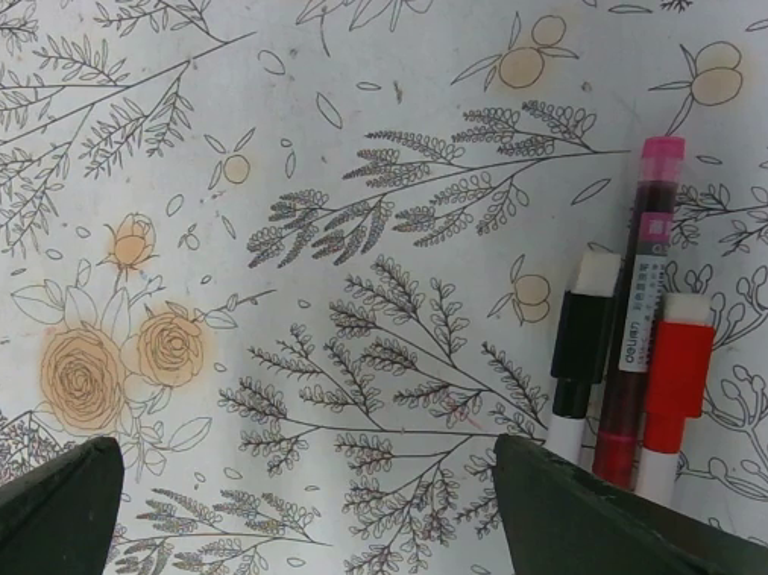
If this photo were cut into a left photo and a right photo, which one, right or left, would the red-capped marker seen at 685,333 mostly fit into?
right

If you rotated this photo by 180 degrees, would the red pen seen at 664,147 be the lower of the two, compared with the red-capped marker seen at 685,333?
yes

